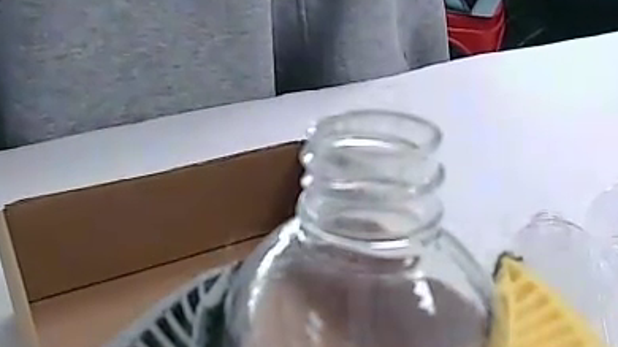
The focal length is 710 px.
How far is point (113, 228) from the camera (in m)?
0.33
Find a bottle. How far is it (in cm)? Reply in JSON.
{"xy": [360, 311], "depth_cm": 10.0}
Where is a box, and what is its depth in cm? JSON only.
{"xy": [89, 255], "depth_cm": 33.2}
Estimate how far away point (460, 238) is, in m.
0.38
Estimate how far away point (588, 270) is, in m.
0.35
